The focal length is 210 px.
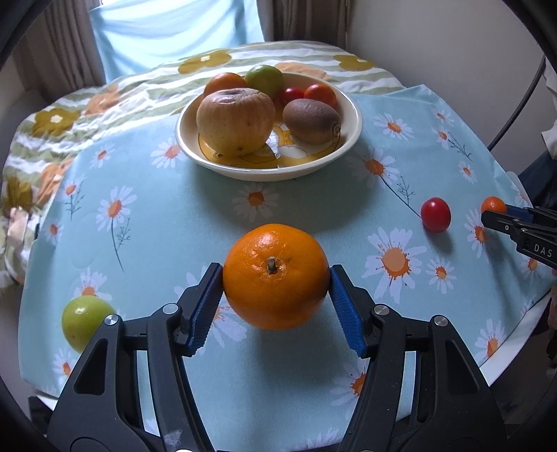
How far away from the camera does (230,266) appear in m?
0.102

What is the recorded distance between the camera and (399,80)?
31.59 inches

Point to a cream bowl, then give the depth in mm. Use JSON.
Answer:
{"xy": [272, 173], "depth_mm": 156}

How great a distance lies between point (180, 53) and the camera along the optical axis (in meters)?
1.018

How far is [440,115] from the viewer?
0.279m

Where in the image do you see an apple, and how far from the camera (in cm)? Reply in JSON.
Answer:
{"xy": [235, 121], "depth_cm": 15.7}

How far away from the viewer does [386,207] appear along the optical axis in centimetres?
18.2

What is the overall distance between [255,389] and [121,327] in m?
0.103

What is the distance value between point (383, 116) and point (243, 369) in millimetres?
332

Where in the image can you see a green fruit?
(83,323)

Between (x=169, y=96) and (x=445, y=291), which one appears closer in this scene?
(x=445, y=291)

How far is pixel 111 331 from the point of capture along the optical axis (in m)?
0.052

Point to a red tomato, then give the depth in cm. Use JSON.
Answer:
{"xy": [434, 215], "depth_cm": 15.1}

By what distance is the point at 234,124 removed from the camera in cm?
15.8

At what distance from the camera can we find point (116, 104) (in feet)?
2.240

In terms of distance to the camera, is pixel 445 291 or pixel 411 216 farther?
pixel 411 216

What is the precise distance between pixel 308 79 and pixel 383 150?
13.7cm

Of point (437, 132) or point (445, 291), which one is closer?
point (445, 291)

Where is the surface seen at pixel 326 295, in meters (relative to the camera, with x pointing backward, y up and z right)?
(-0.143, -0.060, 0.035)

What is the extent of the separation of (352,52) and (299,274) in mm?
1500

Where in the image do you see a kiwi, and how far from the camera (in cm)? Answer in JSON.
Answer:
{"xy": [311, 121], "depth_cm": 18.9}

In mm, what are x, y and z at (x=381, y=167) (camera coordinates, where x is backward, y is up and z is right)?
(-207, 48, 111)
